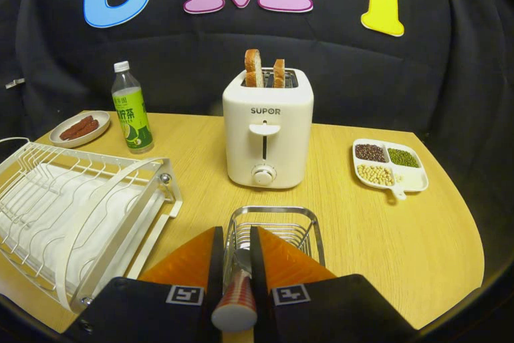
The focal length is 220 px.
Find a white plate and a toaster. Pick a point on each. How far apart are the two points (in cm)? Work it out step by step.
White plate: at (98, 114), depth ~ 57.6 cm
Toaster: at (265, 111), depth ~ 24.9 cm
Gap in the image plane ~ 46.9 cm
Depth gap = 57.6 - 24.9 = 32.7 cm
Straight-line distance = sqrt(gap in the image plane**2 + depth gap**2) = sqrt(46.9**2 + 32.7**2) = 57.2 cm
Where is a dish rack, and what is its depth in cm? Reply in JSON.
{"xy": [65, 203], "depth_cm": 26.3}
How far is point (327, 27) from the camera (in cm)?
47.5
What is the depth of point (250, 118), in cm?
25.6
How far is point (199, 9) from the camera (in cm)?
47.6
